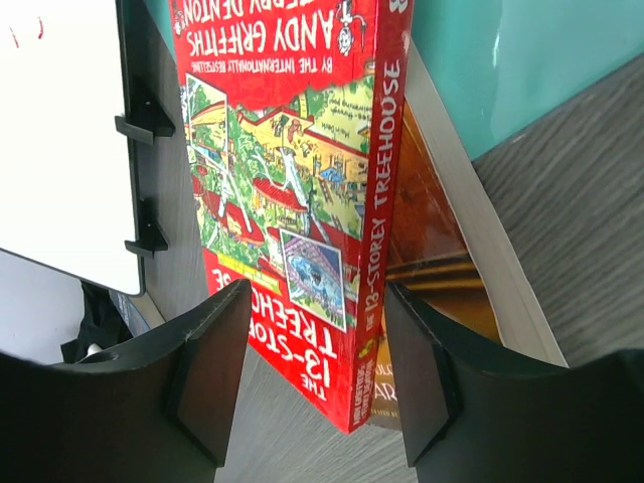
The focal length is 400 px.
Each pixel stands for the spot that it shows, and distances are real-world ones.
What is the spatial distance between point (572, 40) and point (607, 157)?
0.032 m

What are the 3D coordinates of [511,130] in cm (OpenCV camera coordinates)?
(5.8, -3.4, 12.1)

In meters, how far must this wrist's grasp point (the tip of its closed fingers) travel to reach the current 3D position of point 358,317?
0.022

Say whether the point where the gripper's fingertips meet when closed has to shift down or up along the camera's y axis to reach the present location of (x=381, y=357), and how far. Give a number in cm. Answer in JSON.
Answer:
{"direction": "down", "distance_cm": 3.4}

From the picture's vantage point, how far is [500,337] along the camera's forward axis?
0.430 ft

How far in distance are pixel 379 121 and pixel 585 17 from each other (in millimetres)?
58

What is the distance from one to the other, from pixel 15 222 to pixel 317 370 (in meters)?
0.431

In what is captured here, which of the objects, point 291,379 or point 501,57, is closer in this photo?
point 501,57

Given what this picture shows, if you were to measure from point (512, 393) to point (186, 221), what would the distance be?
339 millimetres

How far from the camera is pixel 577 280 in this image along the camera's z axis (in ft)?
0.396

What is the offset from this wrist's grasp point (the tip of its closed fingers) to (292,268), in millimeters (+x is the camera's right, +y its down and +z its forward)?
(-11, -6, 29)

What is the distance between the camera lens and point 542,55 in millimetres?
108

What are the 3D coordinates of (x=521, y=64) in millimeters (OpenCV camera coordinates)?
(57, -51, 113)

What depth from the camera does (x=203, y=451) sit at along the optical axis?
0.091m

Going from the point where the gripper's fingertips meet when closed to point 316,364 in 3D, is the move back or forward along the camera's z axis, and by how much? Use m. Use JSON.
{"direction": "forward", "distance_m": 0.042}

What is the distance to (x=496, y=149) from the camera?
4.97 inches

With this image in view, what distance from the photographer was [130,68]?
266 mm

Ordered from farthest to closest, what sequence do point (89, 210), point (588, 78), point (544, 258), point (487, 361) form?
point (89, 210) > point (544, 258) > point (588, 78) > point (487, 361)

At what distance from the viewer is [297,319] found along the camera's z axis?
0.191 metres

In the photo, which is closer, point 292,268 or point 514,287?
point 514,287

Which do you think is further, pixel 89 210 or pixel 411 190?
pixel 89 210

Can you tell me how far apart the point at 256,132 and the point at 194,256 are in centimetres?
22.9

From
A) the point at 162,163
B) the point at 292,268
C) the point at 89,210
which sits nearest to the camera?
the point at 292,268

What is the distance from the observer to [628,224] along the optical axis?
0.349 ft

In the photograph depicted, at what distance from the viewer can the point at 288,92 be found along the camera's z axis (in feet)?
0.464

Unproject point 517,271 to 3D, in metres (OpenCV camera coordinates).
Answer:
(0.067, 0.010, 0.134)

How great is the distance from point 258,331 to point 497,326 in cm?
13.9
